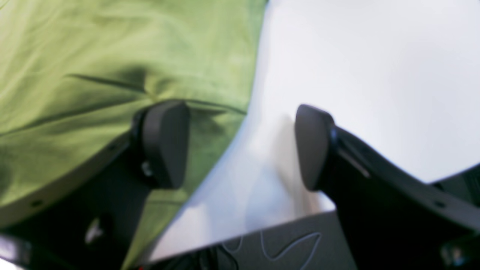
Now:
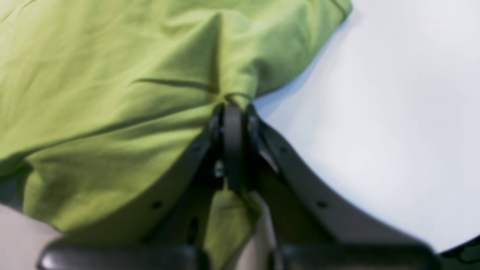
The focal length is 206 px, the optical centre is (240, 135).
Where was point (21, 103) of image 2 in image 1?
out of view
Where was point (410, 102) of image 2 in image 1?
[326, 81]
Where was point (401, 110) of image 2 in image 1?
[319, 88]
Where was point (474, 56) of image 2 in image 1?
[381, 39]
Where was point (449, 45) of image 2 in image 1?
[360, 29]
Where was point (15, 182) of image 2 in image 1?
out of view
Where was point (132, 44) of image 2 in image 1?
[68, 38]
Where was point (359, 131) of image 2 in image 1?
[282, 109]
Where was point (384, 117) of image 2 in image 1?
[304, 96]
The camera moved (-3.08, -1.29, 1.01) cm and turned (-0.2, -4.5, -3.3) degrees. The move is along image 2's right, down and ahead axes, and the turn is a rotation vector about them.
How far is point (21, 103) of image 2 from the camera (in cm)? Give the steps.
In image 1: out of view, so can't triangulate
Estimated depth ≈ 14.3 cm
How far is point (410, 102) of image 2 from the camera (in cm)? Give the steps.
In image 1: (326, 81)
Lens distortion: small
Without the rotation = (326, 81) rotated by (0.2, 4.5, 3.3) degrees = (349, 84)
Parallax in x = 349 - 410 = -61 px
Pixels from centre = 349 - 240 = 109 px
Depth = (focal length * move right - pixels from centre * move ahead) / parallax = (206 * (-3.08) - 109 * 1.01) / (-61) = (-634.48 - 110.09) / (-61) = -744.57 / (-61) = 12.2 cm
